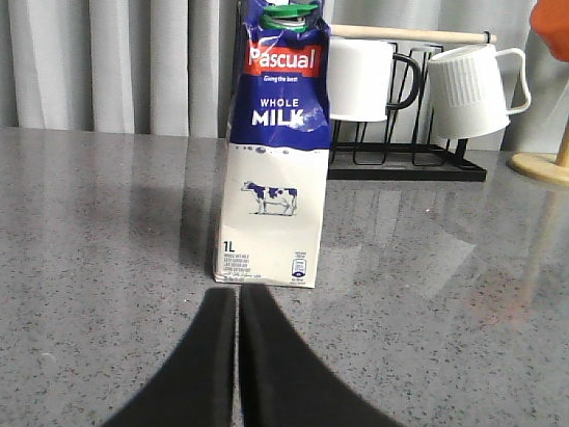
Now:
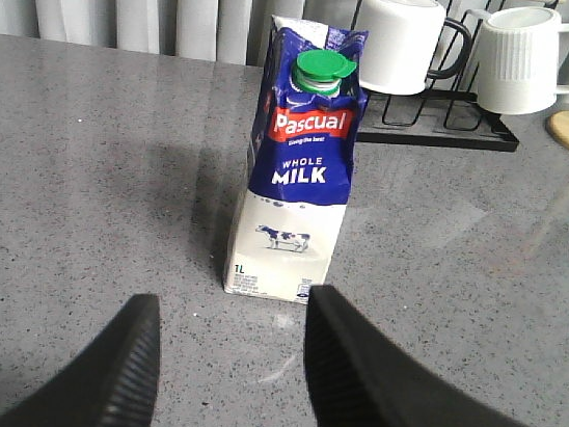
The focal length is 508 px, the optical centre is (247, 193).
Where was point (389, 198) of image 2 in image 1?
[373, 213]
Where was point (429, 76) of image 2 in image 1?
[389, 107]
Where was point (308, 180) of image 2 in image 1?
[288, 123]
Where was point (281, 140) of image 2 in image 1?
[257, 74]
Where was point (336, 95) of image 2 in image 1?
[304, 31]
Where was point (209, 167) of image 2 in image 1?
[189, 199]
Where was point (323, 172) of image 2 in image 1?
[301, 115]
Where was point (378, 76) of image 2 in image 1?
[344, 107]
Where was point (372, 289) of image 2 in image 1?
[370, 273]
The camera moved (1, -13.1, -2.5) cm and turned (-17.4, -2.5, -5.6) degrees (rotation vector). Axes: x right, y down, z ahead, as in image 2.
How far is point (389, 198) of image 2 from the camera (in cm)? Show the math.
Match in image 1: (373, 213)
Lens distortion: small
Corrected for the turn = (373, 213) rotated by (17.4, 2.5, 5.6) degrees = (406, 69)
Shift in y = 69 − 198 = -129 px
Pixels from centre = 69 − 193 = -124 px
Depth = (focal length × move down − pixels from centre × move ahead) ÷ shift = (508 × (-13.1) − (-124) × (-2.5)) ÷ (-129) = (-6654.8 − 310) ÷ (-129) = -6964.8 ÷ (-129) = 54.0 cm
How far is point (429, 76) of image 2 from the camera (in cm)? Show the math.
Match in image 1: (389, 107)
Lens distortion: small
Corrected for the turn = (389, 107) rotated by (17.4, 2.5, 5.6) degrees = (446, -50)
Shift in y = -50 − 76 = -126 px
Pixels from centre = -50 − 193 = -243 px
Depth = (focal length × move down − pixels from centre × move ahead) ÷ shift = (508 × (-13.1) − (-243) × (-2.5)) ÷ (-126) = (-6654.8 − 607.5) ÷ (-126) = -7262.3 ÷ (-126) = 57.6 cm
